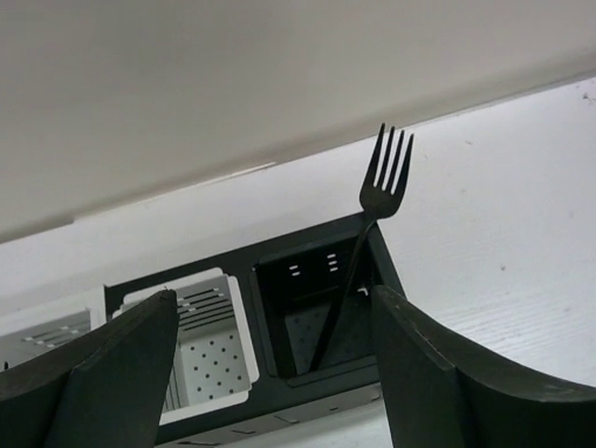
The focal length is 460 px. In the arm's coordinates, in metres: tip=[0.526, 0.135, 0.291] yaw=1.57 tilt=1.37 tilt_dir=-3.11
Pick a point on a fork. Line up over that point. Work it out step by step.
Fork: pixel (383, 194)
Where the gripper would land: (318, 379)
Gap right in the image: about 0.046 m
Gap up in the image: about 0.099 m
Image right, in the arm's axes = (cos(yaw), sin(yaw)) = (cos(1.57), sin(1.57)) = (0.001, 1.000)
Image up, in the arm's axes = (-sin(yaw), cos(yaw)) = (-1.000, 0.001)
Move = gap right * image right + gap up * image up = 0.046 * (0.001, 1.000) + 0.099 * (-1.000, 0.001) = (-0.099, 0.046) m
New position = tip + move = (0.526, 0.135) + (-0.099, 0.046) = (0.427, 0.181) m
Length of the move = sqrt((-0.099)^2 + 0.046^2) = 0.109 m
Lined up before the move (within 0.02 m)? 0.109 >= 0.02, so no
